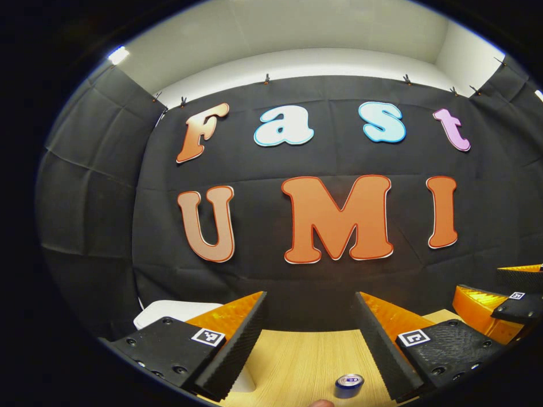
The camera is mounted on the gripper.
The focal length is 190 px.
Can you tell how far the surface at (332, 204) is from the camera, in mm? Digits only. 588
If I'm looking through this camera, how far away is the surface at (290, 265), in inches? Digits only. 24.1
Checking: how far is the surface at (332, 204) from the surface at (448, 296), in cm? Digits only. 64.5
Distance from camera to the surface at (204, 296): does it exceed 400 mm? Yes
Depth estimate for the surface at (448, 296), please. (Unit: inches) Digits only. 14.1
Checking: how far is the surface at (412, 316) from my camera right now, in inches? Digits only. 2.8
